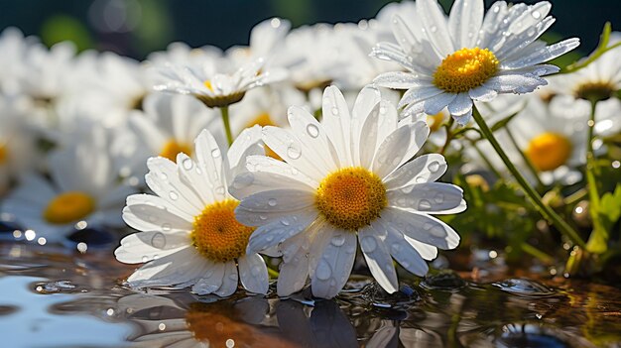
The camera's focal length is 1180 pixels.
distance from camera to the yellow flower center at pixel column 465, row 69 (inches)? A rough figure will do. ~11 in
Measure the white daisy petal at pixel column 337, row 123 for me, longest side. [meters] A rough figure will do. ~0.02 m
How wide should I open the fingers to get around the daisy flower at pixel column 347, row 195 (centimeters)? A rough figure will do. ~5 cm
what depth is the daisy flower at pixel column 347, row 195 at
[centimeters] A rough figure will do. ~26 cm
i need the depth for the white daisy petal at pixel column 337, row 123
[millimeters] ~262 mm
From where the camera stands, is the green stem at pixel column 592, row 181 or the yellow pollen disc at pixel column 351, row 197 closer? the yellow pollen disc
